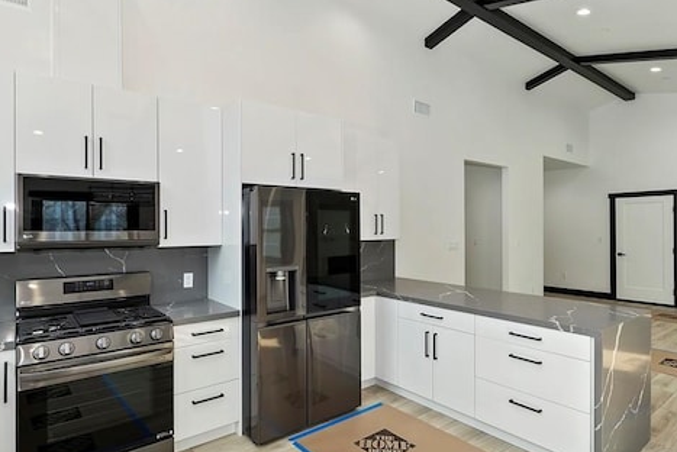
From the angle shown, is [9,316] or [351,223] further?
[351,223]

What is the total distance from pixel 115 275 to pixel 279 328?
3.82 ft

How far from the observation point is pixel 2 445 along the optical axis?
2272 mm

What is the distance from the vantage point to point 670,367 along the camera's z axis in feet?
14.3

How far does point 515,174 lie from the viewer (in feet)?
21.6

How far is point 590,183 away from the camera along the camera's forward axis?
27.7 feet

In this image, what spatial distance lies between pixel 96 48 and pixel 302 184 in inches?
64.0

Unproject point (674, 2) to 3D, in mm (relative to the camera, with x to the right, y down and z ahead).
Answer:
(3405, -2265, 4172)

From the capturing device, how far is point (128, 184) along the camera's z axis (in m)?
2.82

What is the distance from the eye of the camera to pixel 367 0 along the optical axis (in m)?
4.40

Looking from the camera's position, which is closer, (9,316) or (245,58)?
(9,316)

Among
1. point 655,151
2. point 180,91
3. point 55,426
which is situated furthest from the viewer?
point 655,151

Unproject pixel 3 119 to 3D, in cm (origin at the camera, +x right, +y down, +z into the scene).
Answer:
(-182, -58, 243)

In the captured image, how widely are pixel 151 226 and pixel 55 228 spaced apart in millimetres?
516

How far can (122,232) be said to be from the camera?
2.78 m

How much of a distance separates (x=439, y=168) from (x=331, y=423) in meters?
3.36

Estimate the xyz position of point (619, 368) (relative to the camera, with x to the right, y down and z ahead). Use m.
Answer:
(1.63, 0.83, 2.44)

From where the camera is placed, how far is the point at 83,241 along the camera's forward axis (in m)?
2.65

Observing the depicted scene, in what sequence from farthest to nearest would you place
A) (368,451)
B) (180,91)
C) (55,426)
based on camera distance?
(180,91)
(368,451)
(55,426)

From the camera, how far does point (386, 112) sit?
4.83 m

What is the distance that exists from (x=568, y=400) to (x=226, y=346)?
2.17 m

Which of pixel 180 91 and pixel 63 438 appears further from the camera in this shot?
pixel 180 91

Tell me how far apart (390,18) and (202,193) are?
3030mm
